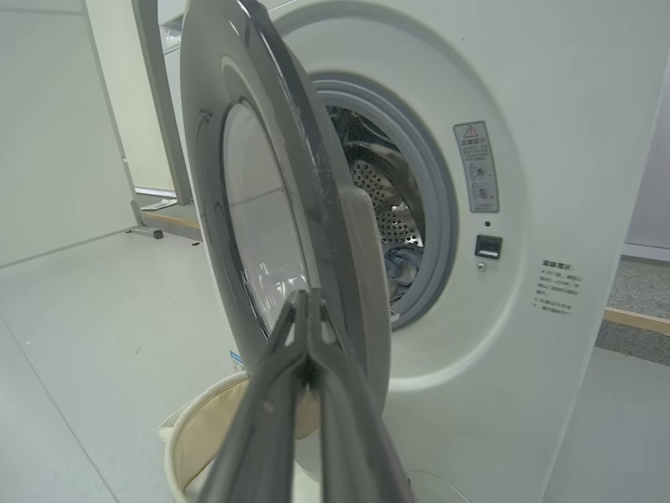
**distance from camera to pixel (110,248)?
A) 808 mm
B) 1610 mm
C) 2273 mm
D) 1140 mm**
B)

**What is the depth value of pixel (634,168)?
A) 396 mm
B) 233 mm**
B)

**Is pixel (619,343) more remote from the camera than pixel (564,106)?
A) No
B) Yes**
B)

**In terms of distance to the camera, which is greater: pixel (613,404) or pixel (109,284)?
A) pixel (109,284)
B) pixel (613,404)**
A)

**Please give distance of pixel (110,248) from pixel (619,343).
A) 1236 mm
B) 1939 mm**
B)

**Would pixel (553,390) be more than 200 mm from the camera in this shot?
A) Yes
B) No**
A)

